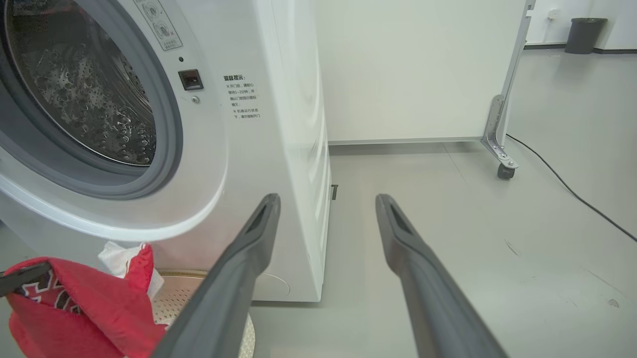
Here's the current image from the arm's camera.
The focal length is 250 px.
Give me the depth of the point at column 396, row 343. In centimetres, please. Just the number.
41.2
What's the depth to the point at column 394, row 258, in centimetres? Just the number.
8.2
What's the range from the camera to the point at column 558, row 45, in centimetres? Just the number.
224.7
